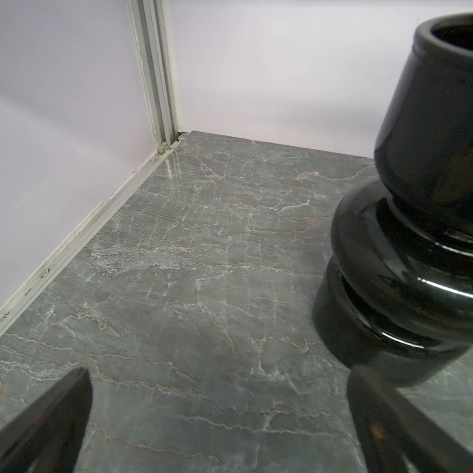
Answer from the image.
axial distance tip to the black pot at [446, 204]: 3.5 centimeters
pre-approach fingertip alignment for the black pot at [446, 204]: right by 9.1 centimeters, then up by 5.0 centimeters
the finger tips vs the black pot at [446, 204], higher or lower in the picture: lower
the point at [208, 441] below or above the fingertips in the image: below
